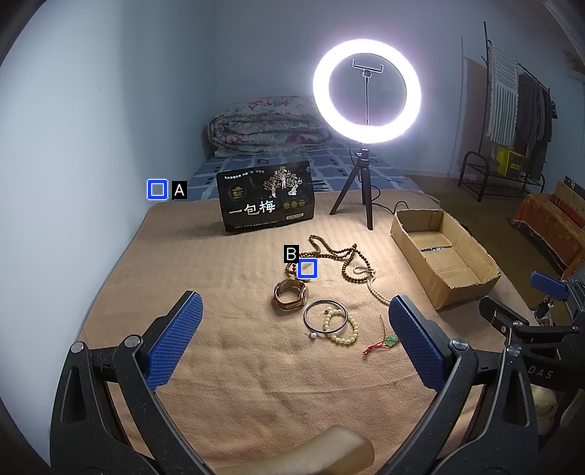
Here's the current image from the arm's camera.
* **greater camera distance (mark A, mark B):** mark A
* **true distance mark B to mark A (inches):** 24.3
